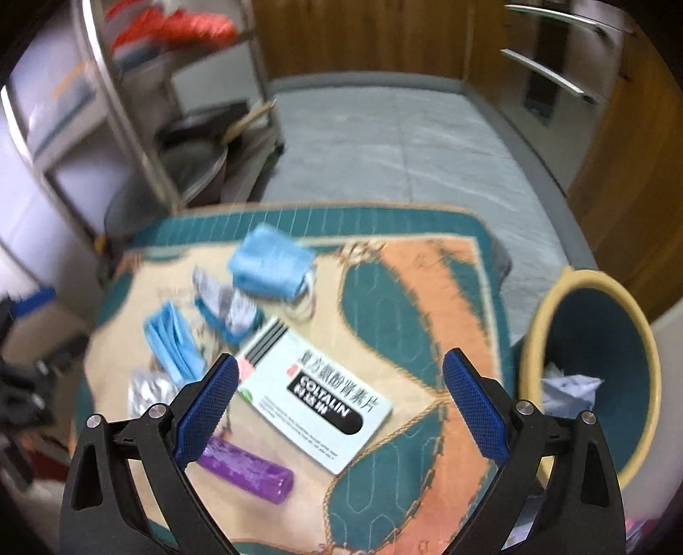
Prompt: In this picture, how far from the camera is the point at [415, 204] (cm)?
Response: 30.6 centimetres

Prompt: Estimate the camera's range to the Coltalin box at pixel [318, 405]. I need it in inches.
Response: 7.1 inches

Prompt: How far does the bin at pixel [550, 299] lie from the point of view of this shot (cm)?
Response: 19.1 centimetres

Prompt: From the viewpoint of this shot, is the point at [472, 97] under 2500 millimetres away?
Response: yes

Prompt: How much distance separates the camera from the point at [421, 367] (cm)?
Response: 20.6 centimetres

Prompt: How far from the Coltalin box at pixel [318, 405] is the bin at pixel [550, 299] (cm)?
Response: 22.8 centimetres

